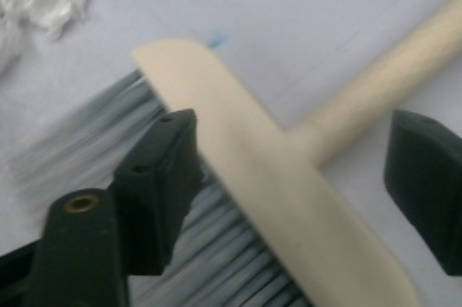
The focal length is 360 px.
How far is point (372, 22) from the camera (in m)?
0.20
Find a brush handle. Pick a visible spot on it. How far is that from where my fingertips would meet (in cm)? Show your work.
Where the fingertips would meet: pixel (291, 146), depth ≈ 11.2 cm
Brush handle: pixel (433, 45), depth ≈ 16.6 cm
Forward = object depth - fingertip depth = 16.6 - 11.2 = 5.4 cm
Right of the fingertips ≈ 7.0 cm
Down from the fingertips ≈ -4.4 cm
Total distance = sqrt(forward^2 + right^2 + down^2) = sqrt(5.4^2 + 7.0^2 + (-4.4)^2) = 9.9 cm
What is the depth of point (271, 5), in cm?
20.1
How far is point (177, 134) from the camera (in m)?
0.08
